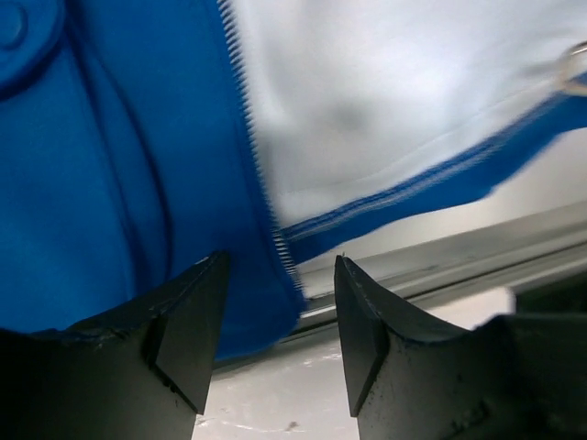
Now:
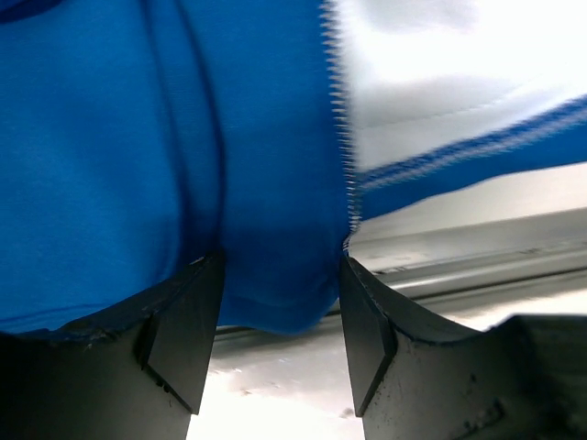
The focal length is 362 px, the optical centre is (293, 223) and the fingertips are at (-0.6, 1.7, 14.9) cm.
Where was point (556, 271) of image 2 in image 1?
[450, 283]
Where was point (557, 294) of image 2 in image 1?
[451, 302]
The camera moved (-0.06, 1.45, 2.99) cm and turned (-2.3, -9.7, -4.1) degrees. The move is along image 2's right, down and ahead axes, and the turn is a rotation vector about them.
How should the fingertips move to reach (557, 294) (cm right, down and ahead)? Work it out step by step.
In image 1: (451, 302)
Lens distortion: small
Without the rotation = (451, 302) rotated by (2.3, 9.7, 4.1) degrees = (522, 308)
Shift in x = 522 - 557 = -35 px
Pixels from centre = 522 - 293 = 229 px
Depth = (focal length × move right - pixels from centre × move ahead) / shift = (362 × (-0.06) - 229 × 2.99) / (-35) = (-21.72 - 684.71) / (-35) = -706.43 / (-35) = 20.2 cm
Right of the camera ≈ 15.0 cm
Down from the camera ≈ 4.0 cm
Offset = (right, down, depth) - fingertips = (15.0, 4.0, 20.2) - (-0.6, 1.7, 14.9) = (15.6, 2.3, 5.3) cm
If I closed now, would that point be between the fingertips? no
